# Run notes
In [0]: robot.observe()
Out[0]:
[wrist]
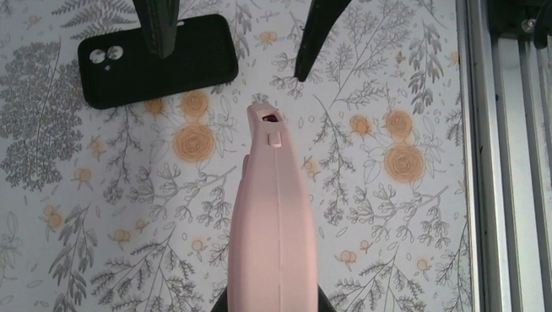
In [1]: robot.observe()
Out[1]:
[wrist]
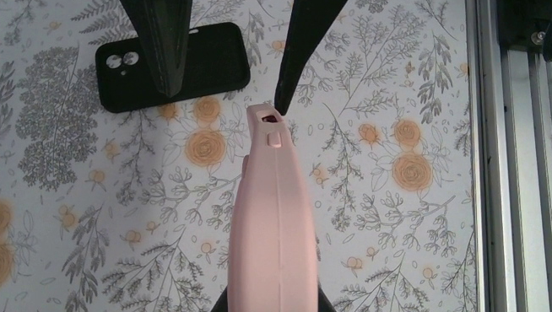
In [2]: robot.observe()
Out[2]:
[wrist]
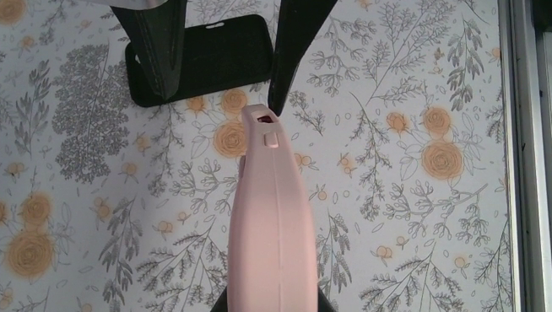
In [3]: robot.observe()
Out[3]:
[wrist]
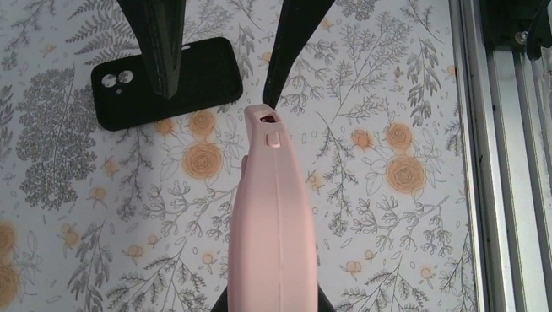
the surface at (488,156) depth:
37.7cm.
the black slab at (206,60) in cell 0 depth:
36.9cm.
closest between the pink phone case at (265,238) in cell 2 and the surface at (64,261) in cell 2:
The pink phone case at (265,238) in cell 2.
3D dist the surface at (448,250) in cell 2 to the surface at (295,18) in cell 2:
28.1cm.
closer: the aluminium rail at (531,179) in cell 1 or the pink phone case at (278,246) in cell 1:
The pink phone case.
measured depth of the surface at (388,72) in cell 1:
39.3cm.
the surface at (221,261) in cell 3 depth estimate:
33.4cm.
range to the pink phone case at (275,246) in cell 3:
6.2cm.
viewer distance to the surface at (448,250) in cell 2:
33.1cm.
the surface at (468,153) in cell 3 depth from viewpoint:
37.9cm.
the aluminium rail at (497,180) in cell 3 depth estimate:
37.0cm.
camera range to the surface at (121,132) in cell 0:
34.6cm.
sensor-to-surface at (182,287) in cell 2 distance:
32.2cm.
